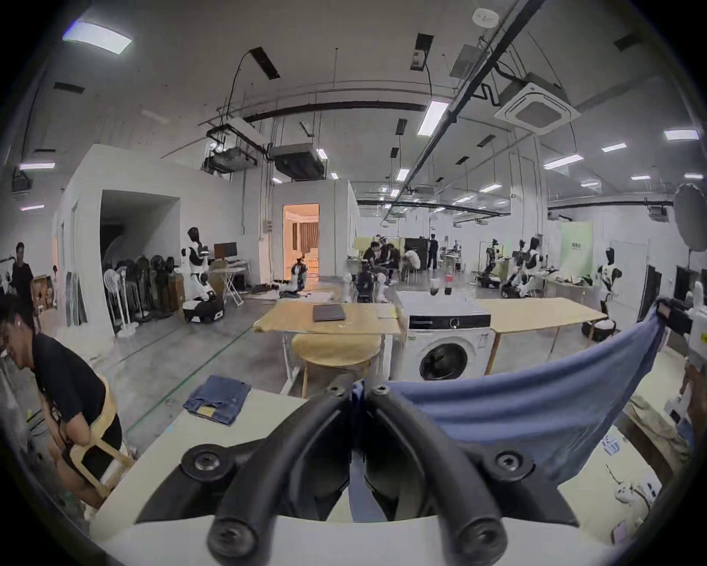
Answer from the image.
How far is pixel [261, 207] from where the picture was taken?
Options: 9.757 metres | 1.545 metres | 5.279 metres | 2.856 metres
5.279 metres
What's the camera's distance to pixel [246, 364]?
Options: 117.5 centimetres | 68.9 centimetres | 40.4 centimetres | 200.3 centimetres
200.3 centimetres
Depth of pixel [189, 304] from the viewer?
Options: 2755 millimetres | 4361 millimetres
2755 millimetres
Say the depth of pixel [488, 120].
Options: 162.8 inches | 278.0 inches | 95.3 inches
162.8 inches
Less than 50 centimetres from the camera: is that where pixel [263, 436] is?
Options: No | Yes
No
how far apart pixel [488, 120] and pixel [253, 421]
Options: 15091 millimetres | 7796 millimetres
7796 millimetres
